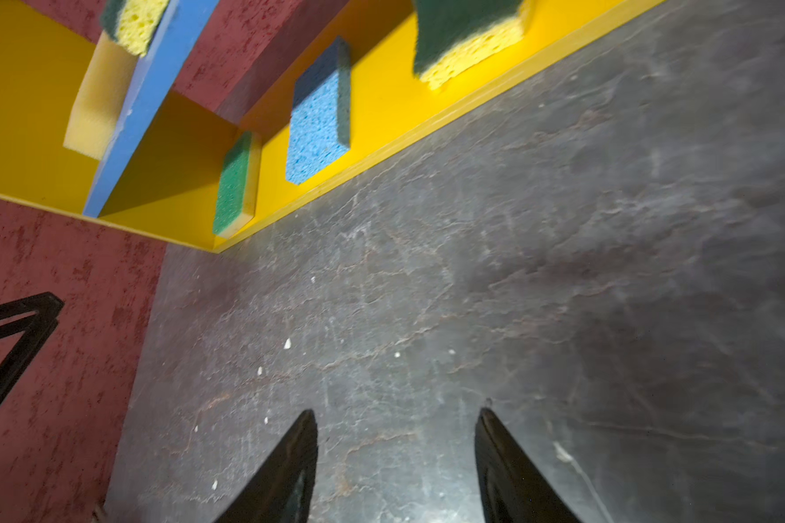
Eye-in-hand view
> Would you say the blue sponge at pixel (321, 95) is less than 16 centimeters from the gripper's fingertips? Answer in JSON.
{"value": false}
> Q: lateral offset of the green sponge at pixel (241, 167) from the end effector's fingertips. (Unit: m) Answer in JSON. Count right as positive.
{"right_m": -0.182}
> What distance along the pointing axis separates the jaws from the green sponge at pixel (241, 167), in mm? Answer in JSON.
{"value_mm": 302}
